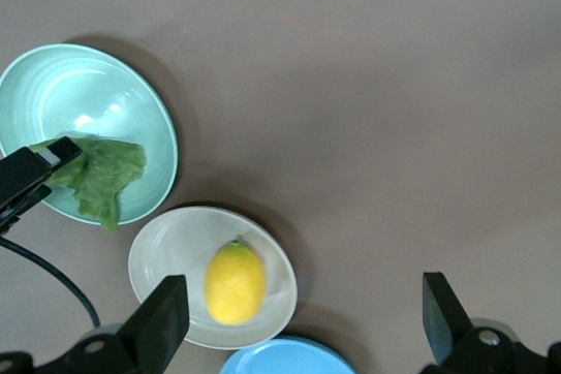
Which way would you flick the lettuce at (101, 175), right or left from the camera's view, to widen its gap to the lemon at (235, 281)?
(A) left
(B) right
(A) left
Would denying that the lettuce at (101, 175) is to the right of the lemon at (235, 281) be a mistake?
(A) no
(B) yes
(A) no
